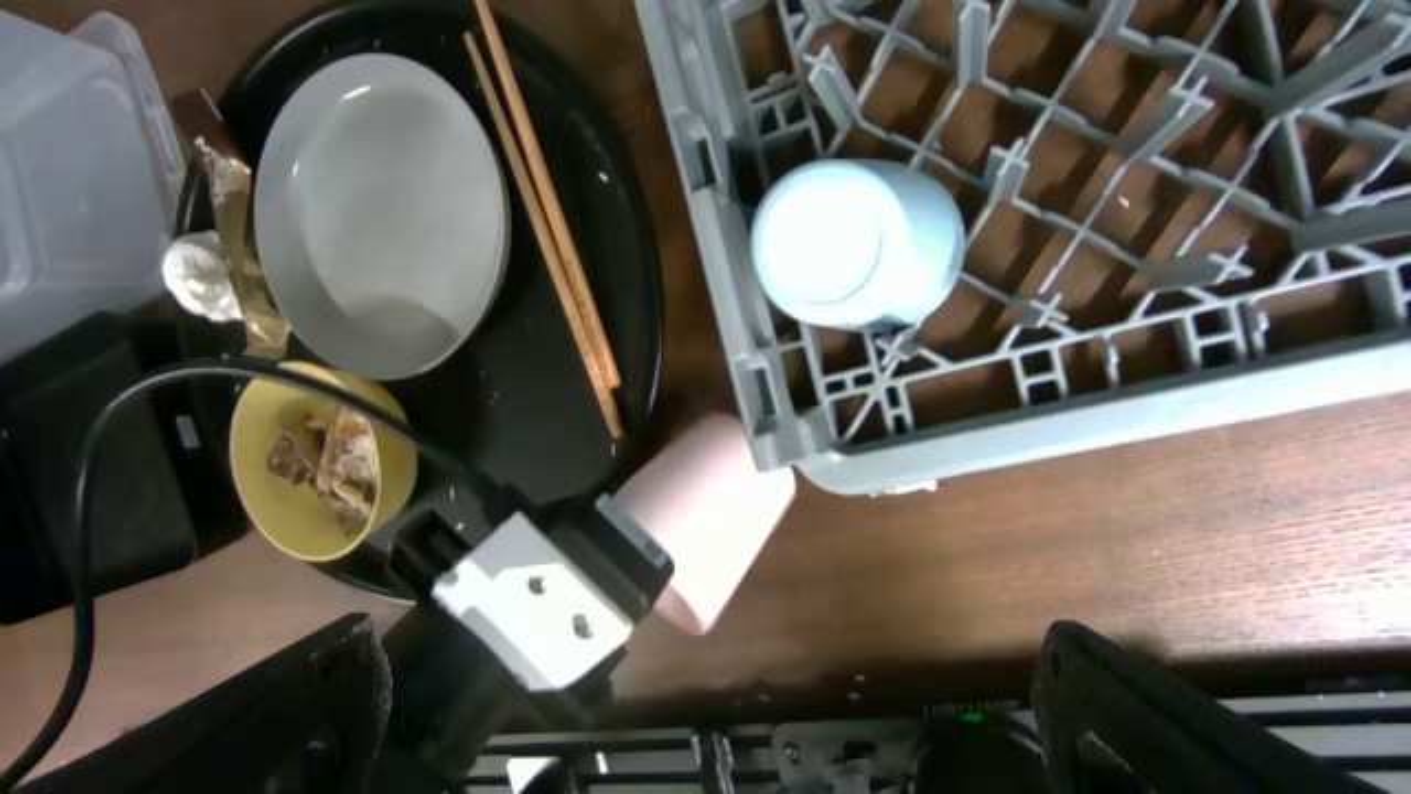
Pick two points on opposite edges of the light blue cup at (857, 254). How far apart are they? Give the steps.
Real size ~ 5.8 cm
Edges: (857, 159), (857, 329)
Apparent size = 329 - 159 = 170 px
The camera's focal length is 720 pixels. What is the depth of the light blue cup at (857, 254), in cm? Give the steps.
Distance from the camera = focal length * real size / apparent size = 720 * 5.8 / 170 = 24.6 cm
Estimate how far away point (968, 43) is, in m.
0.263
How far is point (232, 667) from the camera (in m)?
0.543
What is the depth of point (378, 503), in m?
0.416
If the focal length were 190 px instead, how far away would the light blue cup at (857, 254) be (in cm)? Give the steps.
Distance from the camera = focal length * real size / apparent size = 190 * 5.8 / 170 = 6.5 cm
